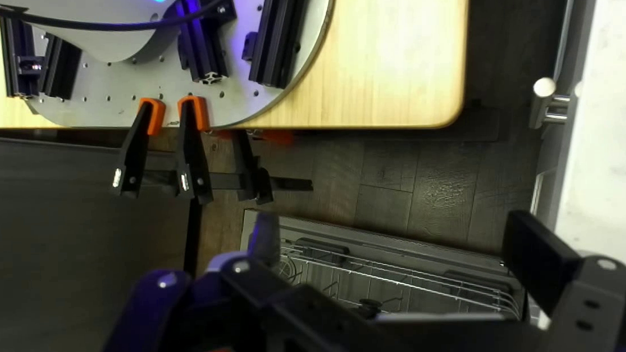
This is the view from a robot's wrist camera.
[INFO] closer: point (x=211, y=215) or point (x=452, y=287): point (x=452, y=287)
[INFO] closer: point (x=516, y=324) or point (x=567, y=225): point (x=516, y=324)
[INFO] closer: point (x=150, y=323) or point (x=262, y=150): point (x=150, y=323)
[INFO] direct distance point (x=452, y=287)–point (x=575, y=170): 78 centimetres
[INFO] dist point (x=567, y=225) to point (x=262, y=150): 121 centimetres
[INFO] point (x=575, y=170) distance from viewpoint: 17 centimetres
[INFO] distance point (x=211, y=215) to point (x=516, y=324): 140 centimetres
